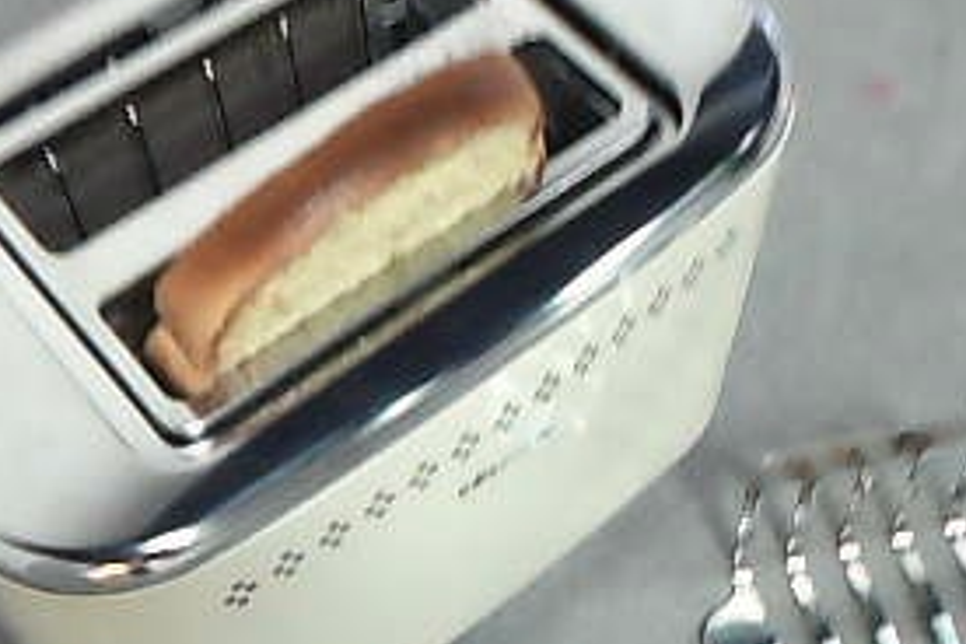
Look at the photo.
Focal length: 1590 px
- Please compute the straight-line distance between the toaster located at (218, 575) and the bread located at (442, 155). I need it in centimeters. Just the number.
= 11
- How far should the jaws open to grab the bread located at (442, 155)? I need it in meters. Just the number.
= 0.04
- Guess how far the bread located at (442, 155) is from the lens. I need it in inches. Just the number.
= 14
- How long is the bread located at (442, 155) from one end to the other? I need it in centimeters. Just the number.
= 11
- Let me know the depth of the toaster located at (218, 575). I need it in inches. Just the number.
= 14
